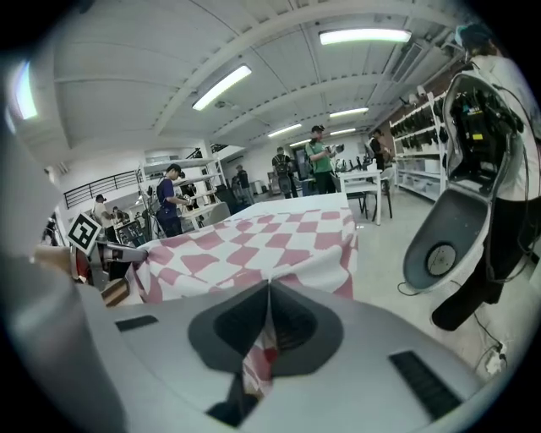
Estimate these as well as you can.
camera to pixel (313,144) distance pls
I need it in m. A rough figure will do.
1.9 m

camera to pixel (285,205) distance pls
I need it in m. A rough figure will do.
0.7 m

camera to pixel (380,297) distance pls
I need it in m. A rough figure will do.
0.7 m

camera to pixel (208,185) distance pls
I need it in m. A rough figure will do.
5.1 m

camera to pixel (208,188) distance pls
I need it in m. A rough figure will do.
5.1 m

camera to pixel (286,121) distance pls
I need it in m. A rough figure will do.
3.9 m

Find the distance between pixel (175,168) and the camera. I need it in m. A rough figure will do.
1.7 m

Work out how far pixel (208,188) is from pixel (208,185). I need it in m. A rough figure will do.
0.1 m

